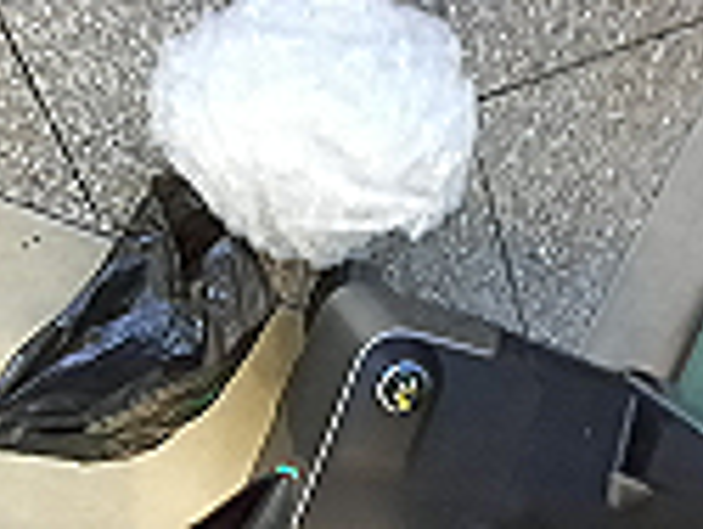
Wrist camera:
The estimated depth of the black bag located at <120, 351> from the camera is 506 mm.
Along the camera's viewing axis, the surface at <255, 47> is 475 mm out.
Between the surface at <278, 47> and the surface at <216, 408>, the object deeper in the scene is the surface at <216, 408>.
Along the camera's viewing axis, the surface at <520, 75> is 801 mm out.
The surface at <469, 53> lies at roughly 769 mm from the camera.
